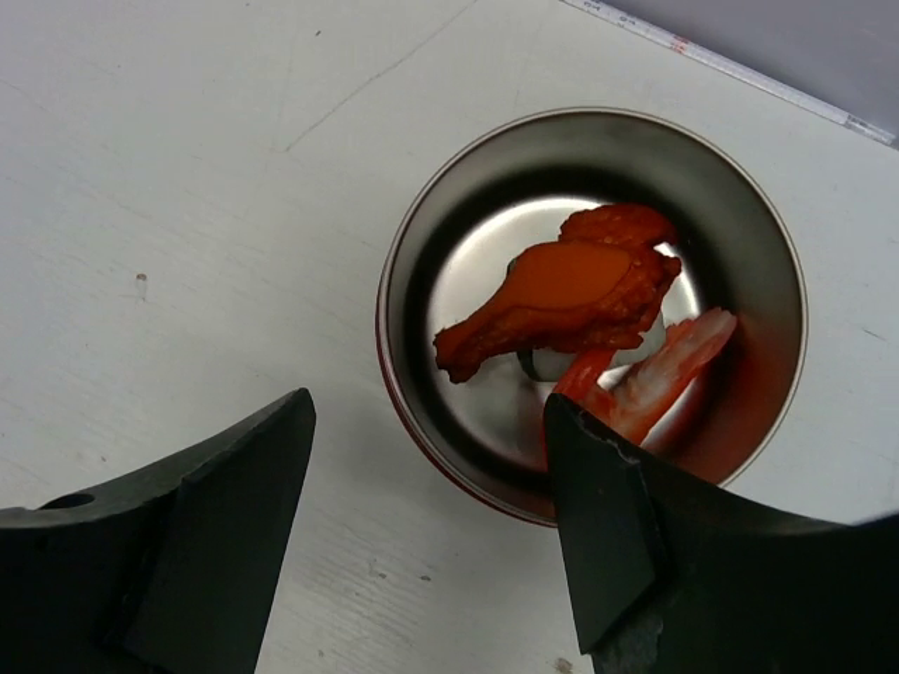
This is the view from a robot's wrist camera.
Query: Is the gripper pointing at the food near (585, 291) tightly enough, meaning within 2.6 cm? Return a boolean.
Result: False
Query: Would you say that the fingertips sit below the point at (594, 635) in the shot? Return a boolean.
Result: False
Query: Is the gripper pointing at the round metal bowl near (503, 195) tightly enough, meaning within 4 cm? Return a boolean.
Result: True
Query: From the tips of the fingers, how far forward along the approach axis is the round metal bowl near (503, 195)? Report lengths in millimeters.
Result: 81
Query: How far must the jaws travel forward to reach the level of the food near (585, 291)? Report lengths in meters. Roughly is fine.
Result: 0.02
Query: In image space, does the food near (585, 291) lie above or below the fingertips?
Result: Above
